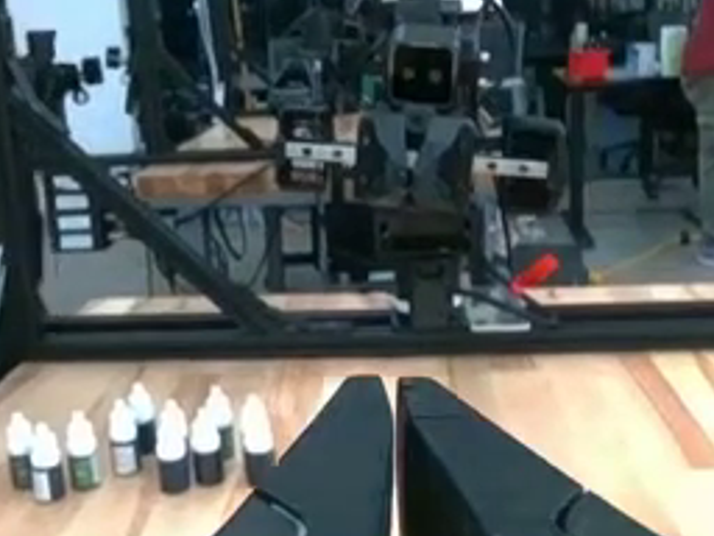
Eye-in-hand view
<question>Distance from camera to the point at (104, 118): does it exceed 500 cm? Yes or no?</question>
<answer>no</answer>
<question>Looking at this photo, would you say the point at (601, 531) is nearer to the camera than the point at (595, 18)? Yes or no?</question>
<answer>yes</answer>
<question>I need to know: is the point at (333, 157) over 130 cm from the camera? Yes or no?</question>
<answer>no</answer>
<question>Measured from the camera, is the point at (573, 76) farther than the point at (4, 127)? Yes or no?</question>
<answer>yes</answer>
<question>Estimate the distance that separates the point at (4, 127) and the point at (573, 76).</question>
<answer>About 361.4 cm apart.</answer>
